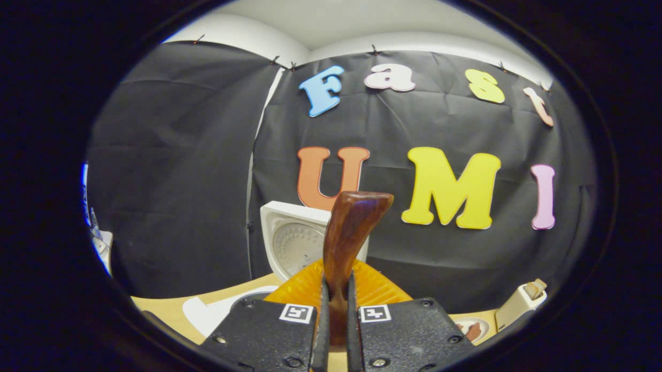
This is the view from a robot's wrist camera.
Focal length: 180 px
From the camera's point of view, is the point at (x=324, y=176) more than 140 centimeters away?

No.

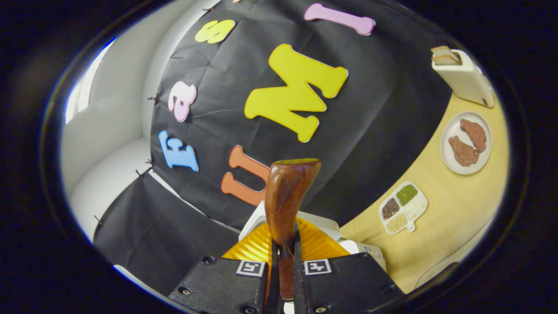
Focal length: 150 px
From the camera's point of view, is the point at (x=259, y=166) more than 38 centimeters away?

Yes.

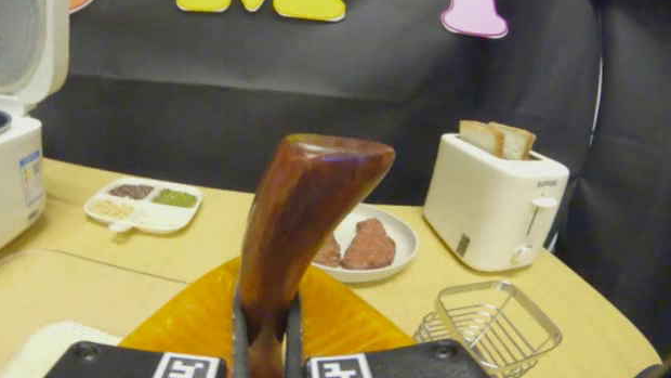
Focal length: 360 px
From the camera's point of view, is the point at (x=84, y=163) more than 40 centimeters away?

Yes.

